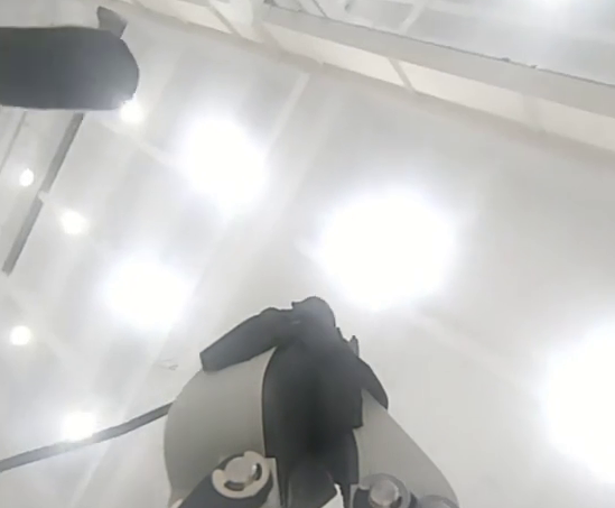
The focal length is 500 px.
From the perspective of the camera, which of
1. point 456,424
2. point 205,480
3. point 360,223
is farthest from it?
point 360,223

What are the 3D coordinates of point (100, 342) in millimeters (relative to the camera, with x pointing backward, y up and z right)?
(-5236, -986, -2166)

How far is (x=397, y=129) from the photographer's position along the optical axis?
585.4cm

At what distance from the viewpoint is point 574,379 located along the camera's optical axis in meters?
4.525

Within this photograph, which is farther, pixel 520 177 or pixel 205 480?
pixel 520 177

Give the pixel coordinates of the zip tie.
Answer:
[16, 459]

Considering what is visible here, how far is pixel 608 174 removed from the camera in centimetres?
490.4

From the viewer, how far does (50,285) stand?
561.1 cm

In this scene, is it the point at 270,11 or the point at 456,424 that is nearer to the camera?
the point at 456,424

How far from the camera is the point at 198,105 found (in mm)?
6340

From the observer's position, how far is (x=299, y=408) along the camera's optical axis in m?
0.113

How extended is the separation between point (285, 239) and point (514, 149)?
8.318 ft

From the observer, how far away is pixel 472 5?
18.355 ft

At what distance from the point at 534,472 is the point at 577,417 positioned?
663mm

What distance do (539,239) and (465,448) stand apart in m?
2.182

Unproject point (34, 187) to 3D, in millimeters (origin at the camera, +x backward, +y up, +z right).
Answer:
(-6026, 626, -3042)

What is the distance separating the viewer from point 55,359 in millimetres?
5278

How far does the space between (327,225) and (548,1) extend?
286.4 centimetres
